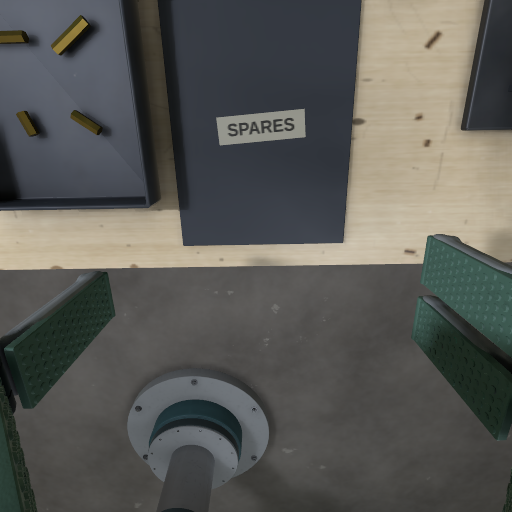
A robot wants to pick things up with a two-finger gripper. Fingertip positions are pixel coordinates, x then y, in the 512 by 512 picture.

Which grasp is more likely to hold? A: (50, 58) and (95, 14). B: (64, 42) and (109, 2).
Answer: A

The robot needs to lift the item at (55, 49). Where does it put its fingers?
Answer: [[43, 65], [103, 6]]

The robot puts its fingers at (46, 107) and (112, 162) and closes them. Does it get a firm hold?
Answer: No

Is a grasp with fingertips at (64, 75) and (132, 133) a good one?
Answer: No

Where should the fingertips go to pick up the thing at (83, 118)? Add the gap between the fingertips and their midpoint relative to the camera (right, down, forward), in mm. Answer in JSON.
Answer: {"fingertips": [[80, 142], [97, 103]], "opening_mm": 29, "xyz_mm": [-114, -90, 220]}

